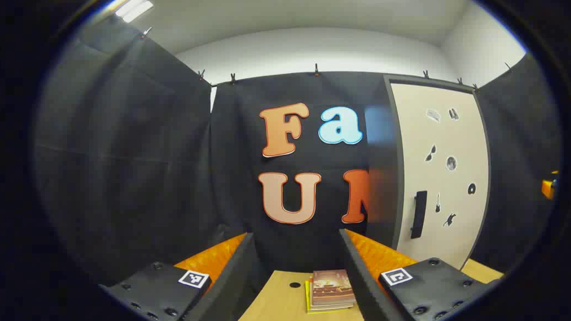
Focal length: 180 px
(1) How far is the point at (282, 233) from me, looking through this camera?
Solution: Approximately 34.8 in.
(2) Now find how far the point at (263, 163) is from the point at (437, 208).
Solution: Approximately 32.8 in.
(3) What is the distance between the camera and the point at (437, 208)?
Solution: Approximately 11.8 in.
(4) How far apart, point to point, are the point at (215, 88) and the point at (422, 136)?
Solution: Approximately 48.3 in.
